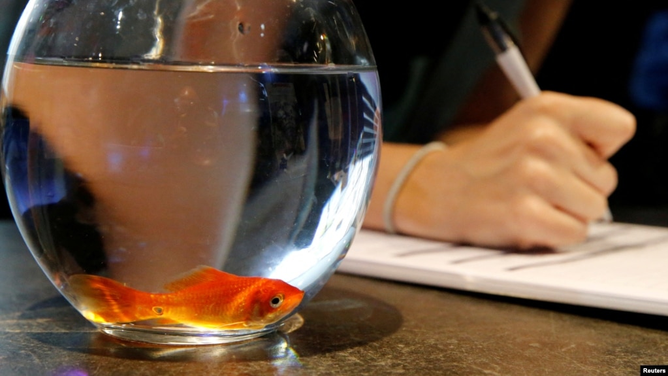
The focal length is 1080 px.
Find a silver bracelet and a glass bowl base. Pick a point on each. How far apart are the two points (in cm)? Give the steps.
Silver bracelet: pixel (403, 180), depth ≈ 55.0 cm
Glass bowl base: pixel (194, 334), depth ≈ 34.9 cm
Difference in the image plane ≈ 9.5 cm
Depth difference = 55.0 - 34.9 = 20.1 cm
Straight-line distance = √(difference in the image plane² + depth difference²) = √(9.5² + 20.1²) = 22.2 cm
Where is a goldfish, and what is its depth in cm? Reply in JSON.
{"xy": [188, 300], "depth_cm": 33.5}
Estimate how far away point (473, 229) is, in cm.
49.8
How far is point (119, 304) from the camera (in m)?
0.342
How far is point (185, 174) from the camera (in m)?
0.329
